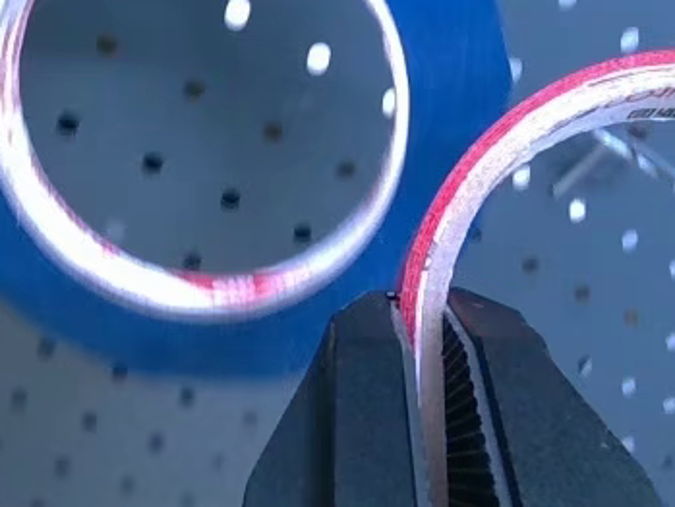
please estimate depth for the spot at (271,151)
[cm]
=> 19.7 cm
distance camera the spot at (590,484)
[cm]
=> 6.4 cm
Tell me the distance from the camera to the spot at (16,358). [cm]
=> 23.7 cm
